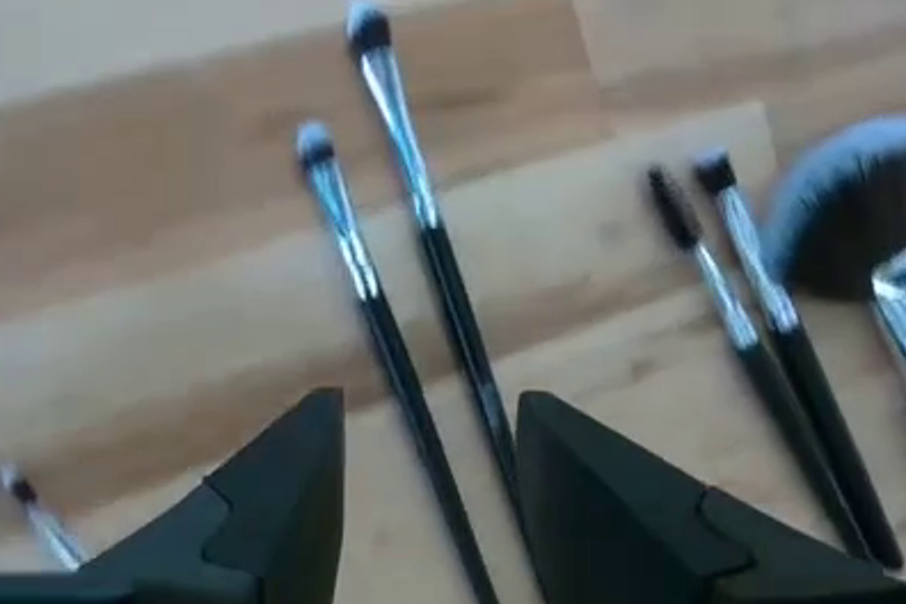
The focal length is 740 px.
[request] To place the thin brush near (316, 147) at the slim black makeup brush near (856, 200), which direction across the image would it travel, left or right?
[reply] right
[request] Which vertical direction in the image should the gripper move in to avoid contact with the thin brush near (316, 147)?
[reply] down
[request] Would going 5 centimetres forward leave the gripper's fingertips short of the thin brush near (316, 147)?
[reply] yes
